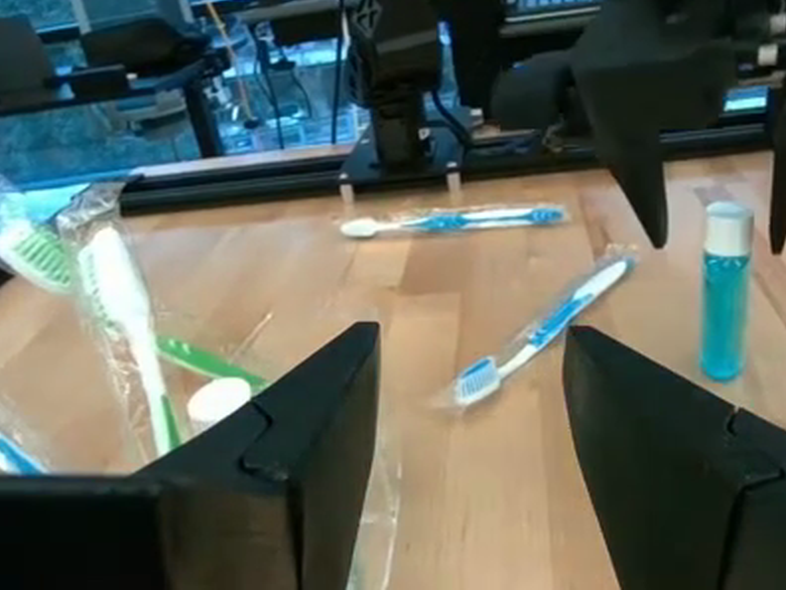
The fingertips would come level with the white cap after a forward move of 19 cm.
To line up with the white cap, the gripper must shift right.
